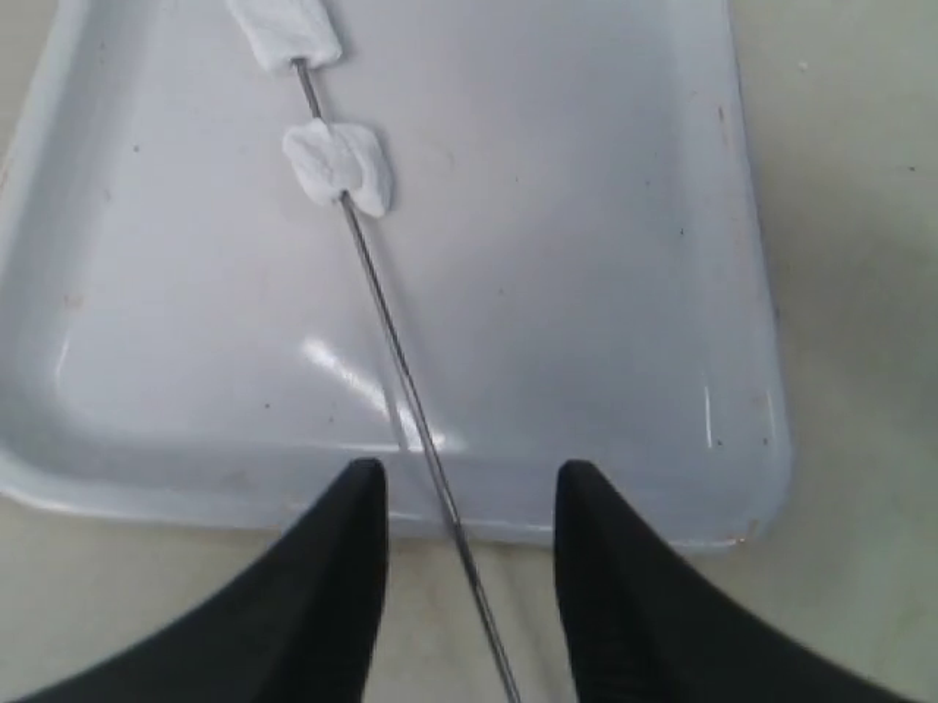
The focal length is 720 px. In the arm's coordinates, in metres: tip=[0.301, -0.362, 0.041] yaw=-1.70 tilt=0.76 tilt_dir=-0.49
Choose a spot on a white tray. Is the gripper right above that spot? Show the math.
White tray: at (197, 374)
Where the gripper would land: (415, 525)
Error right in the picture ≈ -0.049 m
Error up in the picture ≈ 0.032 m
Picture right, in the arm's axes = (cos(yaw), sin(yaw)) = (cos(-1.70), sin(-1.70)) = (-0.129, -0.992)
Picture up, in the arm's axes = (-sin(yaw), cos(yaw)) = (0.992, -0.129)
Move = error right × picture right + error up × picture up = -0.049 × (-0.129, -0.992) + 0.032 × (0.992, -0.129) = (0.038, 0.044) m
Target = tip + move = (0.301, -0.362) + (0.038, 0.044) = (0.339, -0.318) m
Length of the move = √(0.038² + 0.044²) = 0.058 m
Lined up (within 0.02 m)? 0.058 ≥ 0.02, so no
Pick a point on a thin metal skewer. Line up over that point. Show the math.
Thin metal skewer: at (447, 504)
Where the gripper would land: (415, 525)
Error right in the picture ≈ 0.008 m
Error up in the picture ≈ 0.005 m
Picture right, in the arm's axes = (cos(yaw), sin(yaw)) = (cos(-1.70), sin(-1.70)) = (-0.129, -0.992)
Picture up, in the arm's axes = (-sin(yaw), cos(yaw)) = (0.992, -0.129)
Move = error right × picture right + error up × picture up = 0.008 × (-0.129, -0.992) + 0.005 × (0.992, -0.129) = (0.004, -0.009) m
Target = tip + move = (0.301, -0.362) + (0.004, -0.009) = (0.305, -0.371) m
Length of the move = √(0.004² + (-0.009)²) = 0.010 m
Already lined up (within 0.02 m)? 0.010 < 0.02, so yes
